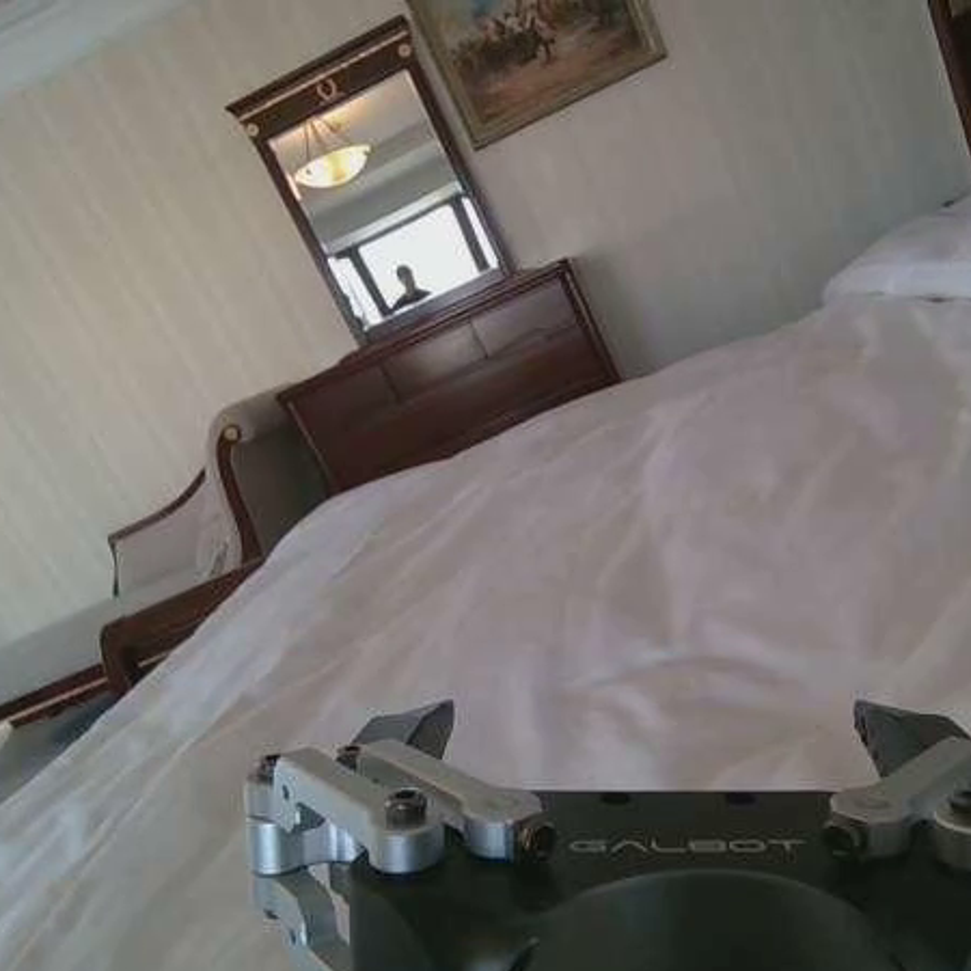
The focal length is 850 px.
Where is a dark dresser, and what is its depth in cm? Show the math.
Location: (518, 350)
Edges: (306, 441), (589, 317)
Span in pixels = sqrt((589 - 306)^2 + (441 - 317)^2) = 309 px
Actual span ≈ 112.1 cm
Depth = focal length * actual span / span in pixels = 850 * 112.1 / 309 = 308.4 cm
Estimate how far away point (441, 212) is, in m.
3.258
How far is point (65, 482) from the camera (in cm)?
362.1
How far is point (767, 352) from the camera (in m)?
1.218
